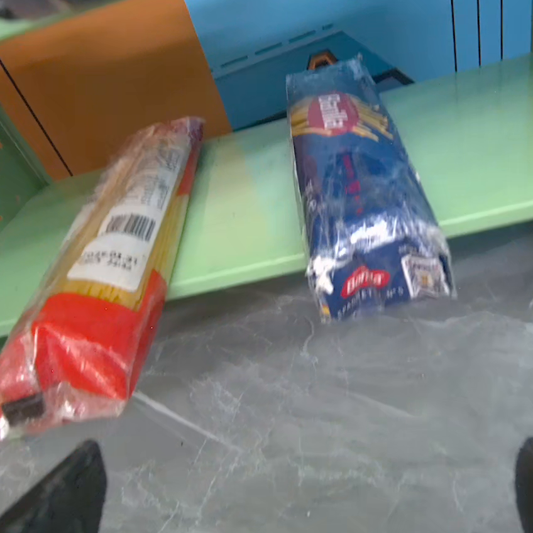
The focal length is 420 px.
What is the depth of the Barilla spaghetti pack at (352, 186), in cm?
20.3
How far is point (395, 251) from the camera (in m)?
0.177
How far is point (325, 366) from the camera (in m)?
0.337
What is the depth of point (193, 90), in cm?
51.6
